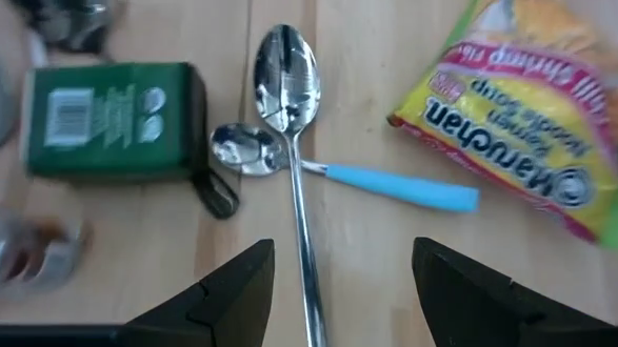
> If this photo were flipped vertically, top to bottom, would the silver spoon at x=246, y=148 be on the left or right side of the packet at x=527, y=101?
left
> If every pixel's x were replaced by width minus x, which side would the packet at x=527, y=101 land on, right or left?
left
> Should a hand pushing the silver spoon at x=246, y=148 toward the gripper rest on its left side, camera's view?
yes
